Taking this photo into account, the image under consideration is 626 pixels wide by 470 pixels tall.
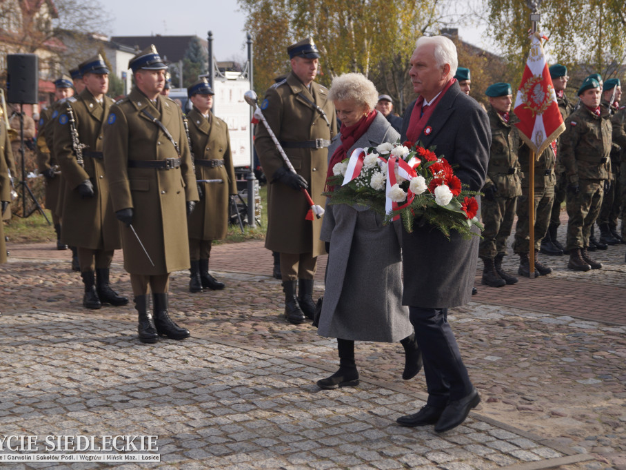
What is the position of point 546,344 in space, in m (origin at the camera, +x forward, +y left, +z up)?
(6.18, -1.85, -0.87)

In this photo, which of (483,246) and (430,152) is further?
(483,246)

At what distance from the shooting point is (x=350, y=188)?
14.5ft

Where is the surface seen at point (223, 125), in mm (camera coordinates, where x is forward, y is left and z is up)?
(9192, 1045, 1284)

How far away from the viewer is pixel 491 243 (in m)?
8.69

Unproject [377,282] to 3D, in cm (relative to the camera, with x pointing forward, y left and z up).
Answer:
(487, -40, -30)

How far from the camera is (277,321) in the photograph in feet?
23.2

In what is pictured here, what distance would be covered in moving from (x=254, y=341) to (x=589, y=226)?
207 inches

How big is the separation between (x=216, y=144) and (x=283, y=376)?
4.30 meters

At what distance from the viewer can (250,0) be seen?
33.5 meters

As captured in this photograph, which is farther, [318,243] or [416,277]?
[318,243]

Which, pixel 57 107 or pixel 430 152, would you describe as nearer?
pixel 430 152

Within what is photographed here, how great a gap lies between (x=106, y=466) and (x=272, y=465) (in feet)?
2.65

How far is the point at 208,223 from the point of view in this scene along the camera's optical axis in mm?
8827

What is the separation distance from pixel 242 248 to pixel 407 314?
7569mm

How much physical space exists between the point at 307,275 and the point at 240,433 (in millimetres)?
2941

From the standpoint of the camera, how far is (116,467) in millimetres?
3804

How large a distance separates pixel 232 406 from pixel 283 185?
8.86 ft

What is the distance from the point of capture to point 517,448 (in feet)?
13.0

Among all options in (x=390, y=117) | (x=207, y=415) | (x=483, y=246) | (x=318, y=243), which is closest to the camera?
(x=207, y=415)

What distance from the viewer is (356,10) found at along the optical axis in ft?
95.2

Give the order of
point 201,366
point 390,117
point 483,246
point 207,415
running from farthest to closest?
point 390,117 > point 483,246 > point 201,366 > point 207,415

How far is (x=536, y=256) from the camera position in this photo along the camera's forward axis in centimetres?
985
